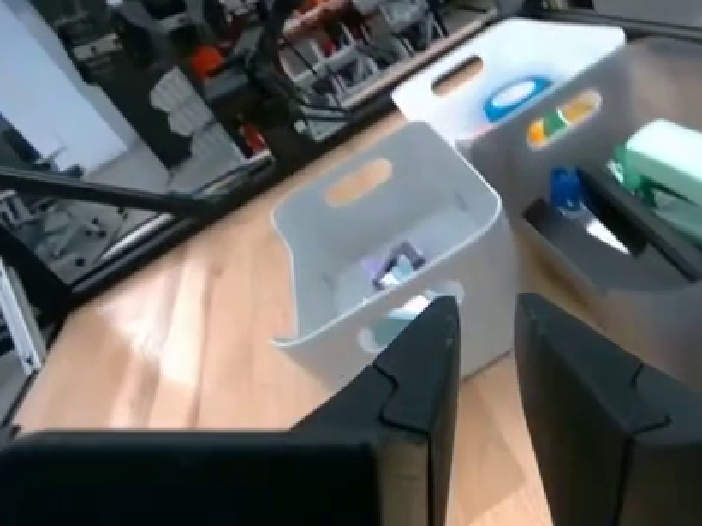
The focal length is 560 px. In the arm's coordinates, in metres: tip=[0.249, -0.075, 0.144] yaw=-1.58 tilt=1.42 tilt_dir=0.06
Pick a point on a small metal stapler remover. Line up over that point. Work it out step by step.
Small metal stapler remover: at (392, 266)
Where the gripper would land: below the picture
Offset right in the picture ≈ -0.114 m
Offset up in the picture ≈ 0.271 m
Picture right, in the arm's axes = (cos(yaw), sin(yaw)) = (cos(-1.58), sin(-1.58)) = (-0.009, -1.000)
Picture up, in the arm's axes = (-sin(yaw), cos(yaw)) = (1.000, -0.009)
Move = offset right × picture right + offset up × picture up = -0.114 × (-0.009, -1.000) + 0.271 × (1.000, -0.009) = (0.272, 0.112) m
Target = tip + move = (0.249, -0.075) + (0.272, 0.112) = (0.521, 0.037) m
Length of the move = √(0.272² + 0.112²) = 0.294 m
Already lined up (within 0.02 m)? 0.294 ≥ 0.02, so no
